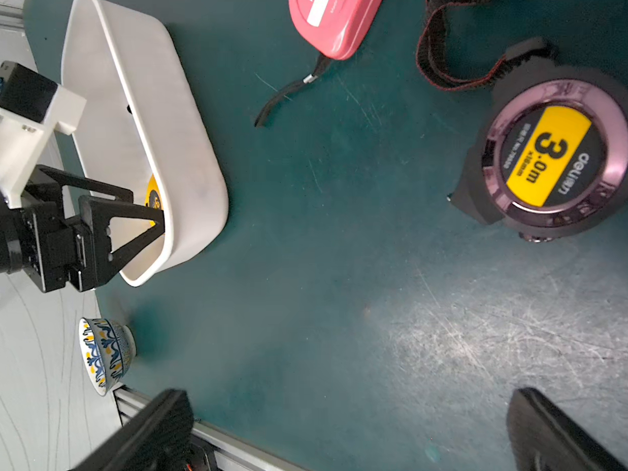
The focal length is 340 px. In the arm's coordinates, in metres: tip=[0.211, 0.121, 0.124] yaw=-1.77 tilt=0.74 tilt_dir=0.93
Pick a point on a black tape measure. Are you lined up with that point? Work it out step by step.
Black tape measure: pixel (552, 169)
Going straight down, the gripper lands at: (487, 290)
Gap right in the picture ~ 0.030 m
Gap up in the picture ~ 0.062 m
Picture right, in the arm's axes = (cos(yaw), sin(yaw)) = (cos(-1.77), sin(-1.77)) = (-0.198, -0.980)
Picture up, in the arm's axes = (-sin(yaw), cos(yaw)) = (0.980, -0.198)
Move = gap right * picture right + gap up * picture up = 0.030 * (-0.198, -0.980) + 0.062 * (0.980, -0.198) = (0.055, -0.042) m
Goal = tip + move = (0.211, 0.121) + (0.055, -0.042) = (0.266, 0.079) m
Length of the move = sqrt(0.055**2 + (-0.042)**2) = 0.069 m
Lined up (within 0.02 m)? 0.069 >= 0.02, so no
